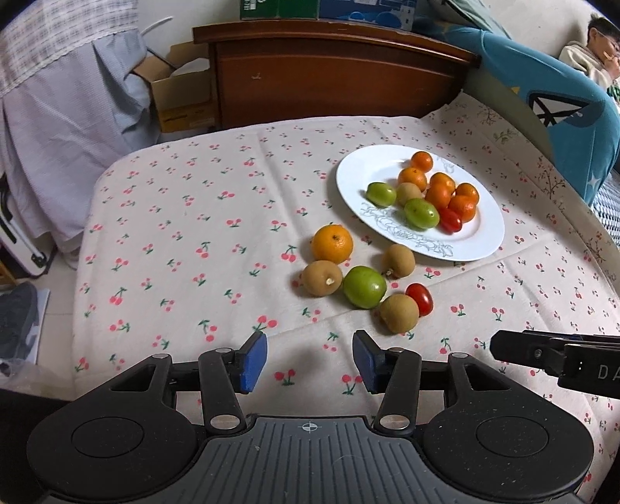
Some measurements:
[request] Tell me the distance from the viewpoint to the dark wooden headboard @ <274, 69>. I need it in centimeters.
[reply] The depth is 37.4 cm.
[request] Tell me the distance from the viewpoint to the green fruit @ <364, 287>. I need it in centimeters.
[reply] The depth is 20.5 cm.
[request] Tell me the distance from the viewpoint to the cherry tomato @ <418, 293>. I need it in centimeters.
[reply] The depth is 21.1 cm.
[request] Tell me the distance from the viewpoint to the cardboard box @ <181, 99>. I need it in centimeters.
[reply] The depth is 47.6 cm.
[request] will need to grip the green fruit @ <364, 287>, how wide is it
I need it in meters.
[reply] It's about 0.031 m across.
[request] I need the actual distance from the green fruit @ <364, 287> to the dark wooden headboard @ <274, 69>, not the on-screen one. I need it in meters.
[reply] 0.379 m or so.
